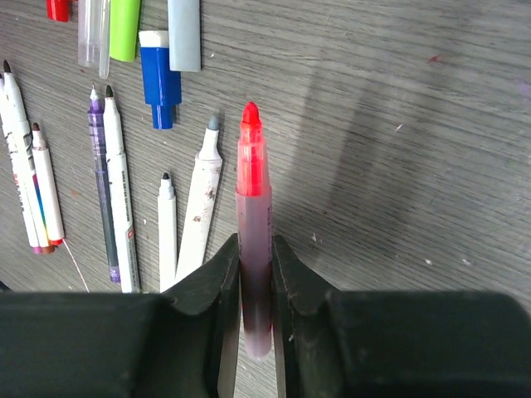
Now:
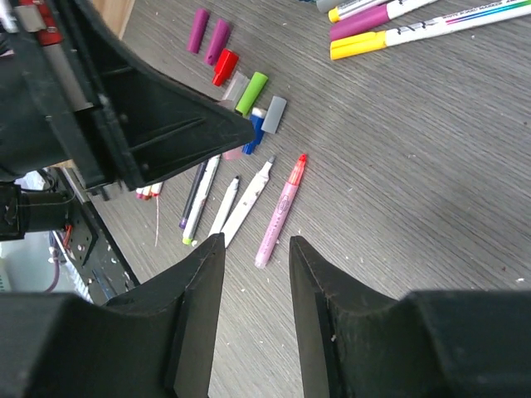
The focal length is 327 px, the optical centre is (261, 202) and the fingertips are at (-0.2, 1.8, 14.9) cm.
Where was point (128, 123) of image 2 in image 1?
out of view
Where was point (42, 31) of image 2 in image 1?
out of view
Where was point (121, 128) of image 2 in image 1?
out of view
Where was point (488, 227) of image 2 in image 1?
out of view
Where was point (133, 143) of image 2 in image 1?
out of view
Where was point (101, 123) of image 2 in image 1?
out of view
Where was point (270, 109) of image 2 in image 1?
[172, 23]
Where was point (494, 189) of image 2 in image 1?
out of view
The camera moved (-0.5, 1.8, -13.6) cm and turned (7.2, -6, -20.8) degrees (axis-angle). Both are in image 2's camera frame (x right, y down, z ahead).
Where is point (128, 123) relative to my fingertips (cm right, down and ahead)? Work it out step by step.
Same point in image 1: out of view, so can't triangulate
Depth ≈ 17.5 cm
Right of the camera = (x − centre x) × depth / focal length = (128 − 261) × 17.5 / 327 = -7.1 cm
Down from the camera = (y − centre y) × depth / focal length = (123 − 202) × 17.5 / 327 = -4.2 cm
Offset = (right, down, depth) − fingertips = (-7.1, -4.2, 17.5) − (-0.2, 1.8, 14.9) = (-6.9, -6.0, 2.6) cm
Between the fingers? no
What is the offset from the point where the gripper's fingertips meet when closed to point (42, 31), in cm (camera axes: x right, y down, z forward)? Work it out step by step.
Same point in image 1: out of view, so can't triangulate
Depth ≈ 13.5 cm
Right of the camera ≈ -9.1 cm
Down from the camera ≈ -7.2 cm
Offset = (right, down, depth) − fingertips = (-9.1, -7.2, 13.5) − (-0.2, 1.8, 14.9) = (-8.9, -9.0, -1.4) cm
Between the fingers? no
